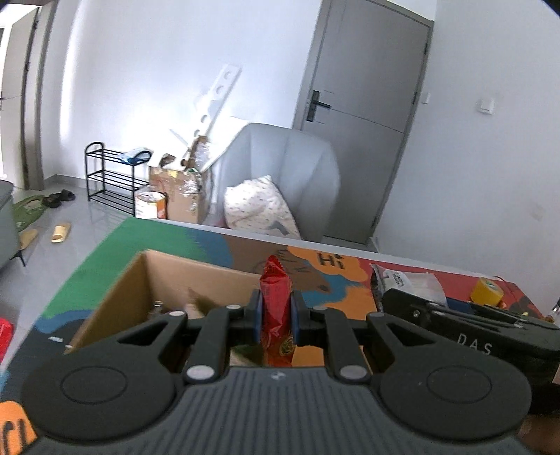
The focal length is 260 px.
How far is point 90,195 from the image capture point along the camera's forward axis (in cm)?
189.4

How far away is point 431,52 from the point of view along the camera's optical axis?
1.37 metres

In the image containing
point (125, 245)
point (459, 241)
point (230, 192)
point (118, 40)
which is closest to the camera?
point (125, 245)

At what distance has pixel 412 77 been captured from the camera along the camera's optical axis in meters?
1.54

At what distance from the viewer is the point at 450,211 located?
117.8cm

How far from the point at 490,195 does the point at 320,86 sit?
134.5cm

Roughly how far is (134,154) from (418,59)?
225.8cm

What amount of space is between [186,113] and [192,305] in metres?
1.89

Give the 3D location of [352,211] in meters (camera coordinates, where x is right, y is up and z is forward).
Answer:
(0.629, 0.185, 2.116)

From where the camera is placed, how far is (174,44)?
1.48m

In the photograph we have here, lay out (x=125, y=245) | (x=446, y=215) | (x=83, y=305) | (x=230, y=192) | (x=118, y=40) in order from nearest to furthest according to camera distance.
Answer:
(x=83, y=305) < (x=125, y=245) < (x=230, y=192) < (x=446, y=215) < (x=118, y=40)

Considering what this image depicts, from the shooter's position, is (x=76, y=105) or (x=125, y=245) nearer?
(x=125, y=245)

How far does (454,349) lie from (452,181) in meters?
1.49

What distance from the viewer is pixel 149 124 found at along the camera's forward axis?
1.78m

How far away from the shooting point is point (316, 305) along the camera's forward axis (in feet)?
1.30

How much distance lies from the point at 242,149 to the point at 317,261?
26.00 inches

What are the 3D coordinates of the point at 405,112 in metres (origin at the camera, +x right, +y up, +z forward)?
(0.999, 0.942, 1.685)

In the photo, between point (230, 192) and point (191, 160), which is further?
point (191, 160)

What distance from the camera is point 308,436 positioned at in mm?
39

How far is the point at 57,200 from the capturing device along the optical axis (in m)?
1.69

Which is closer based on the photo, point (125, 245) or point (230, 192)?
point (125, 245)

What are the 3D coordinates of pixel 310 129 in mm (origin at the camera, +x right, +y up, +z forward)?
(248, 770, 1808)

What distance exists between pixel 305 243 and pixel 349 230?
1734mm
